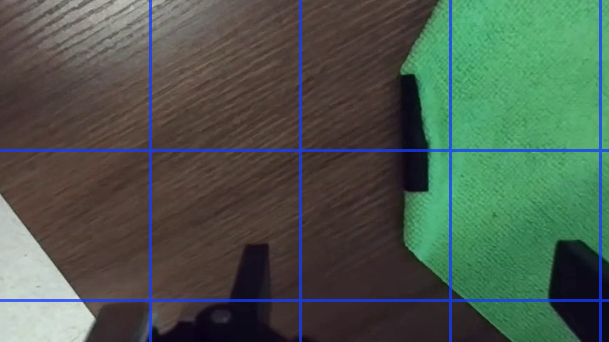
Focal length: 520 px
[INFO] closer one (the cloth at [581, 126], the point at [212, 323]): the point at [212, 323]
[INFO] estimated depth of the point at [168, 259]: 252 millimeters
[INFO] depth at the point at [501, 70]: 229 millimeters
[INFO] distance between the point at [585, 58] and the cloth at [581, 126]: 30 millimeters
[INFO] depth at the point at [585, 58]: 227 millimeters
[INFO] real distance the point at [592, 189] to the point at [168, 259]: 204 millimeters
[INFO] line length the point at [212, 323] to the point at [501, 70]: 177 millimeters
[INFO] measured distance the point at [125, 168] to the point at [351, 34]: 118 millimeters
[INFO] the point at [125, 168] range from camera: 242 millimeters
